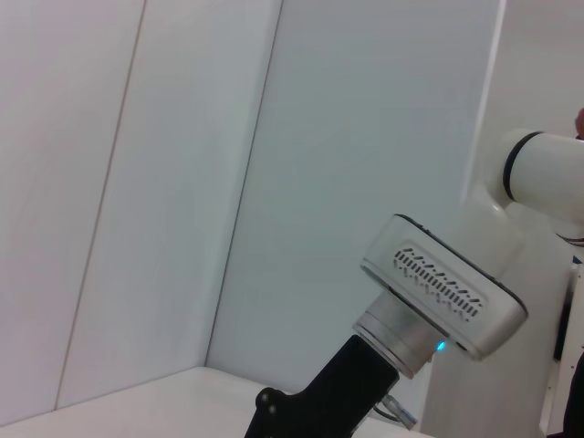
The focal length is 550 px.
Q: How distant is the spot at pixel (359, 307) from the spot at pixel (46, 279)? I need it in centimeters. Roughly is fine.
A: 53 centimeters or so.
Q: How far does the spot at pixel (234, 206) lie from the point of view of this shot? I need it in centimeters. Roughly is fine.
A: I'd estimate 103 centimeters.
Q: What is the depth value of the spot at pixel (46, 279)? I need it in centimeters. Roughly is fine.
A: It's 61 centimeters away.
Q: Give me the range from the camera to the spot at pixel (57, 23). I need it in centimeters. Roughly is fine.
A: Roughly 55 centimeters.
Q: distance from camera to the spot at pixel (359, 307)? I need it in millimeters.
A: I'd estimate 966 millimeters.
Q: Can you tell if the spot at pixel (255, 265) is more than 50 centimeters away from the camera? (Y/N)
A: Y
